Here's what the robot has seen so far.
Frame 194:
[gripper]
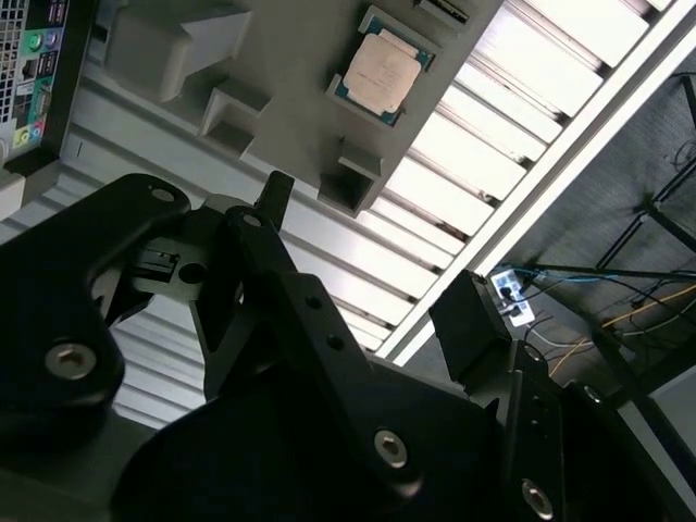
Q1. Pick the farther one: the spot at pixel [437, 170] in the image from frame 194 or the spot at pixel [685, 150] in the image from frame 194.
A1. spot at pixel [685, 150] in the image from frame 194

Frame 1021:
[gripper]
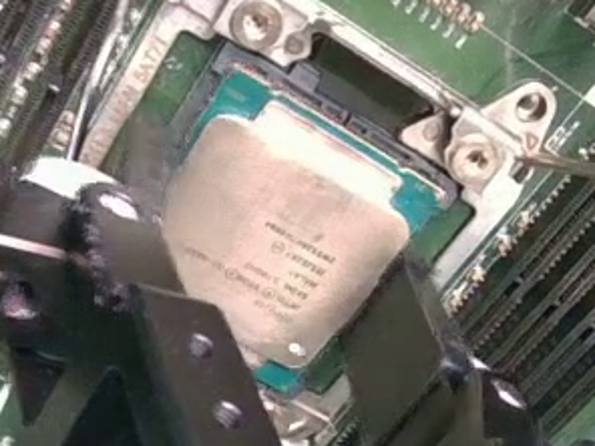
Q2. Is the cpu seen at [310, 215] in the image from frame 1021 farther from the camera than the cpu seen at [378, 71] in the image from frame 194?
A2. nope

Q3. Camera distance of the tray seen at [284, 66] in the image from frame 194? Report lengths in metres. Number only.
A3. 0.303

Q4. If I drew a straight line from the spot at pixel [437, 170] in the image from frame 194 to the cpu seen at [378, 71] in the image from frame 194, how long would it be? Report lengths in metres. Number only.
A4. 0.096

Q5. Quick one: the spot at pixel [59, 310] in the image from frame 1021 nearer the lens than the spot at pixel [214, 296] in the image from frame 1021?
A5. yep

